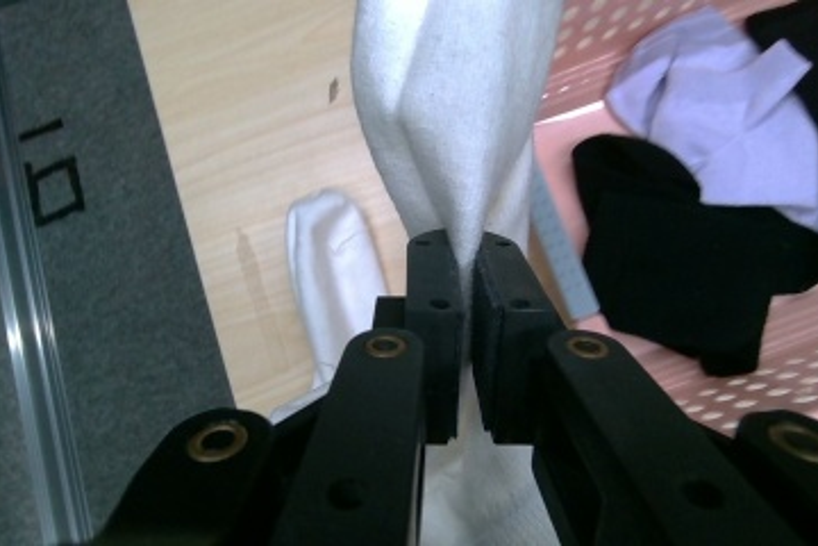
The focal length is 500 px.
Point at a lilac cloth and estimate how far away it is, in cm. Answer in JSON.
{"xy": [728, 103], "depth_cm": 26.5}
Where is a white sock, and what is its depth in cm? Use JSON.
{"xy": [460, 126], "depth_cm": 10.0}
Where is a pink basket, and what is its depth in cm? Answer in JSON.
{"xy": [782, 342], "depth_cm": 26.0}
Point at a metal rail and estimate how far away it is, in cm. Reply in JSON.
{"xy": [17, 283], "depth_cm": 98.4}
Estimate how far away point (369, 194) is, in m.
0.294
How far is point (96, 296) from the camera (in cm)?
98.2
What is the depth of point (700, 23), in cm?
27.8
